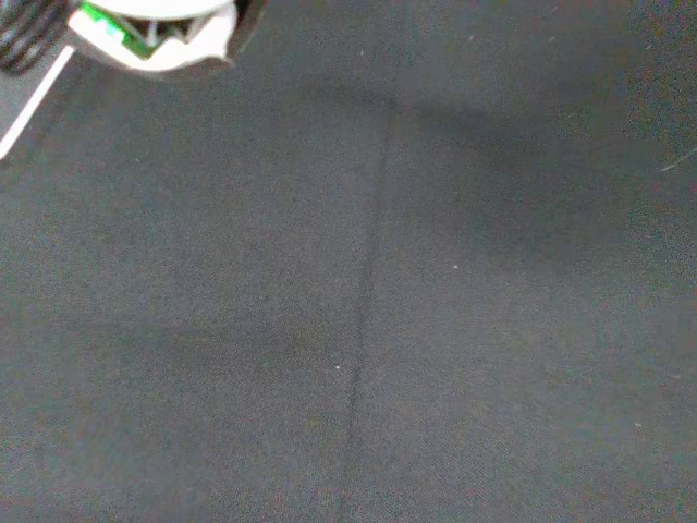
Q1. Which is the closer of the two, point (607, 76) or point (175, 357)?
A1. That's point (175, 357).

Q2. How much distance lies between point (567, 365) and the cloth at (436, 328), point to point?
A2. About 1.9in apart.

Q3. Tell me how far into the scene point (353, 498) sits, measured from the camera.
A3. It's roughly 8.0in from the lens.

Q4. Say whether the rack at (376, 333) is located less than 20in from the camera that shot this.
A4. I can't see the rack here.

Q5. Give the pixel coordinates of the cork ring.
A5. I'd need a view that shows the cork ring, and this one doesn't.

